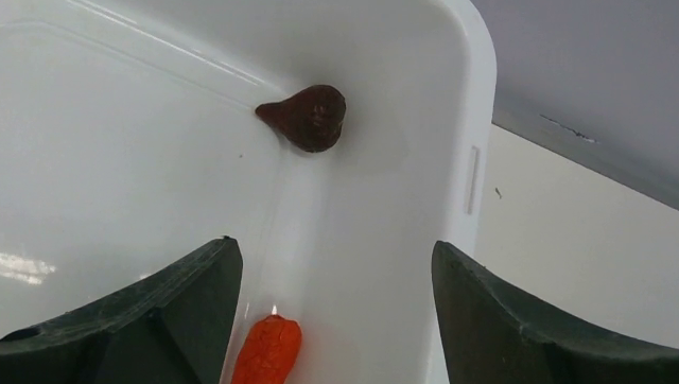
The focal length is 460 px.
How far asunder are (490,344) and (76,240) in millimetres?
272

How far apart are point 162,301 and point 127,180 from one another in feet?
0.765

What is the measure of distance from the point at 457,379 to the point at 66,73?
0.298 m

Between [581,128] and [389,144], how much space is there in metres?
0.348

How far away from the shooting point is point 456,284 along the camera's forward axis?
0.111 meters

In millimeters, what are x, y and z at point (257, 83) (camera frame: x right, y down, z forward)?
(-63, -83, 355)

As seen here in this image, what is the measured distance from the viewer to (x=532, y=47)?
434mm

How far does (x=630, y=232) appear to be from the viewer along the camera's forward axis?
0.567 m

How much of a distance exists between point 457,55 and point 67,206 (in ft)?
0.823

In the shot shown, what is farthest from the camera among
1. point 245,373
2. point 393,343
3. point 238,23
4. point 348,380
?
point 238,23

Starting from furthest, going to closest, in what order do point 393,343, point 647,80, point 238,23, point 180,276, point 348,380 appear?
point 647,80 > point 238,23 > point 348,380 > point 393,343 > point 180,276

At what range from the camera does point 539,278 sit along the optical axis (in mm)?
474

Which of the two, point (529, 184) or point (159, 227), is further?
point (529, 184)

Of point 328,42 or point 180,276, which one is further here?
point 328,42

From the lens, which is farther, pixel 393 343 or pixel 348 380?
pixel 348 380

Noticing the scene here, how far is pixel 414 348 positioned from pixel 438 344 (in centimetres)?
1.2

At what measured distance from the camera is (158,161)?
0.311 m

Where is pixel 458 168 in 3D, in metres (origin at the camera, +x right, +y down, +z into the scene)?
(0.065, -0.013, 0.248)

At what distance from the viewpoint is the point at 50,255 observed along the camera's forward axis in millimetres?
273

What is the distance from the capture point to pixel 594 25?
0.398m

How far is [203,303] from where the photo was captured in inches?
4.49

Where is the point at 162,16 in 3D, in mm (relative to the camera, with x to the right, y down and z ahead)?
(-123, -122, 323)

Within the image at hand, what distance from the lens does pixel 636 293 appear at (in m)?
0.554
